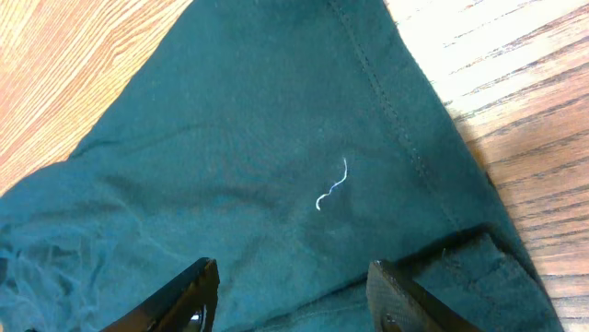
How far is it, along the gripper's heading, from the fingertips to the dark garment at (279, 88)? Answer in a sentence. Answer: Along the tool axis, the dark garment at (279, 88) sits beyond the tool tip by 0.097 meters.
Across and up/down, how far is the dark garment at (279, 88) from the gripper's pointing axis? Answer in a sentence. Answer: The alignment correction needed for the dark garment at (279, 88) in gripper coordinates is 0.008 meters left and 0.041 meters up.
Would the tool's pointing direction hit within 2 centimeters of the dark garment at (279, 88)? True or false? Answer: False.
